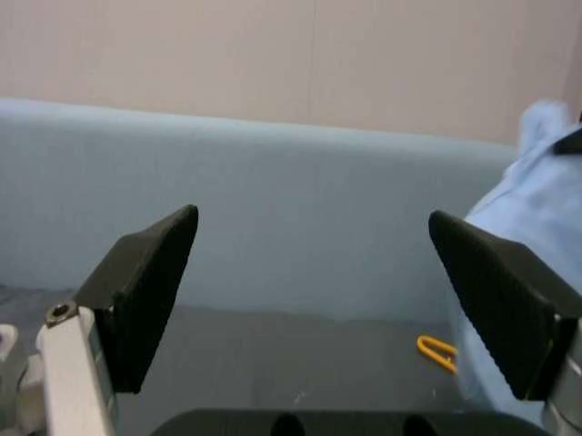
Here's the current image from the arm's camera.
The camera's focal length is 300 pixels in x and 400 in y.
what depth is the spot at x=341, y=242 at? Estimated at 781 mm.
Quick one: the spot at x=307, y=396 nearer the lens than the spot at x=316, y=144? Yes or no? yes
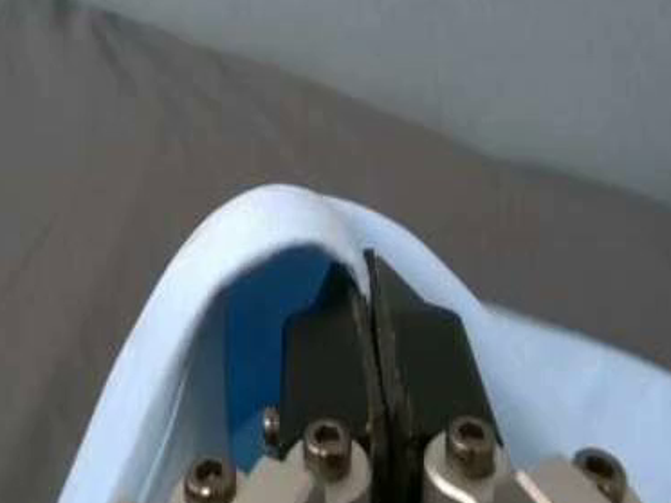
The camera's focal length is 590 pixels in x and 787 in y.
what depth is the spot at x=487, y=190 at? Estimated at 471 mm.
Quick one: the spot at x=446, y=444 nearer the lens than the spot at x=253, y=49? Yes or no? yes
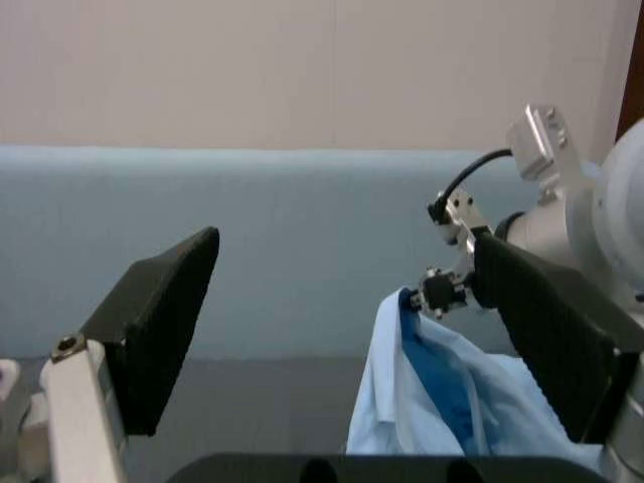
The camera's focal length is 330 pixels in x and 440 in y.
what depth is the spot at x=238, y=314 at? Estimated at 794 mm.
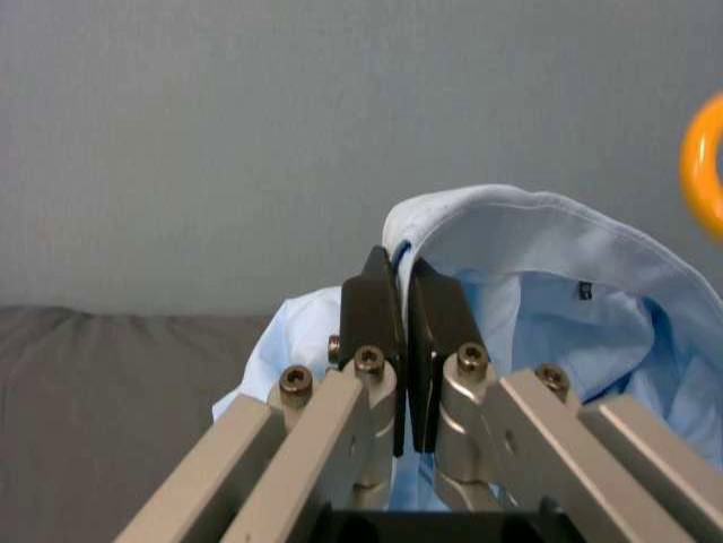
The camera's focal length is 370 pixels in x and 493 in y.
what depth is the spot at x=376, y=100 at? Estimated at 434 mm.
